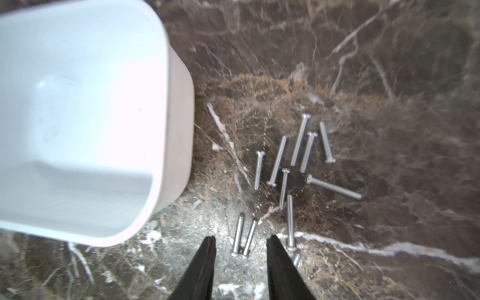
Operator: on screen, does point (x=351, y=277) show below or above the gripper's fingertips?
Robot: Point (x=351, y=277) appears below the gripper's fingertips in the image.
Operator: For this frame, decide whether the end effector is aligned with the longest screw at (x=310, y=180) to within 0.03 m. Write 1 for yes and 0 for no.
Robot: 0
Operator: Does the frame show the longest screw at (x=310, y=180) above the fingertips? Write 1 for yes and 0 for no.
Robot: 1.
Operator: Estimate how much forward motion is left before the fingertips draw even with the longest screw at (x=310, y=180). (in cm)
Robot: Around 5.2 cm forward.
